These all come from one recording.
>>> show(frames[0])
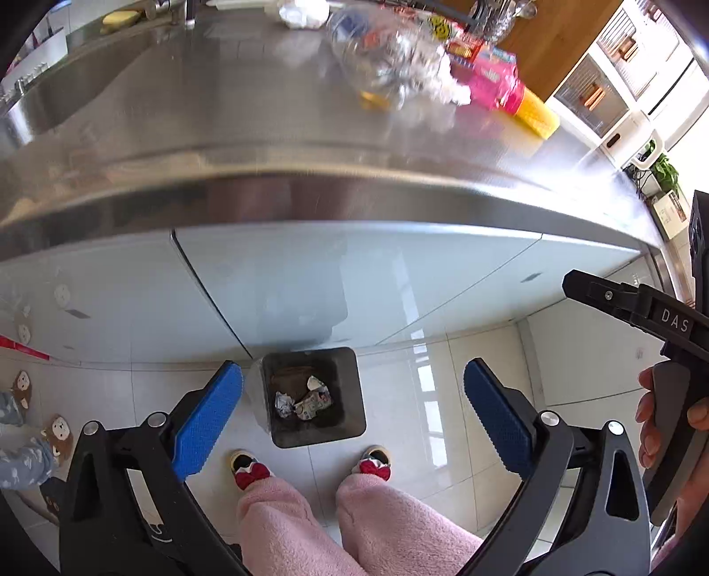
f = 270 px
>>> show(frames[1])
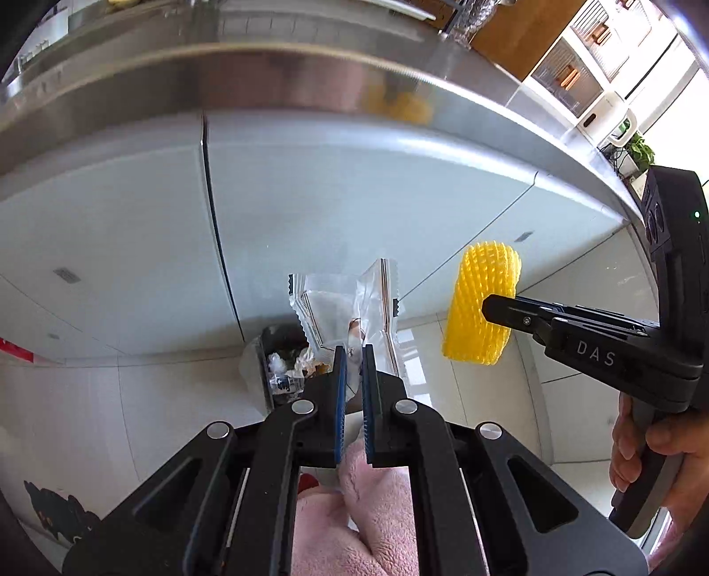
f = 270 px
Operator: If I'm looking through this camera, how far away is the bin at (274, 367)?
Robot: Roughly 58.4cm
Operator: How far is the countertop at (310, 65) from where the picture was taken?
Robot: Roughly 10.2cm
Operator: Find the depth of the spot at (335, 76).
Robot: Roughly 11.1cm
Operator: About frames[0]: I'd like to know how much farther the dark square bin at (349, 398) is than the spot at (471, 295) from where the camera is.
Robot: Roughly 9.3cm
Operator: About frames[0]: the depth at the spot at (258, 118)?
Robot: Roughly 11.5cm
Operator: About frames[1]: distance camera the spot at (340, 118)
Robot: Roughly 16.2cm
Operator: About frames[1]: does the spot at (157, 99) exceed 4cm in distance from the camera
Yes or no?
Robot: Yes
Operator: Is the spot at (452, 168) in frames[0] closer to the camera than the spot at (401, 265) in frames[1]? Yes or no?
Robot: Yes
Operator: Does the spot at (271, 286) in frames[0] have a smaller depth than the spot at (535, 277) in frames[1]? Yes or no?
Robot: Yes
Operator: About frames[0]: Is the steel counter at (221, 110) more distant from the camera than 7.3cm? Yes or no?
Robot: Yes
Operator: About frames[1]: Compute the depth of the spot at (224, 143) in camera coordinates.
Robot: Roughly 15.2cm
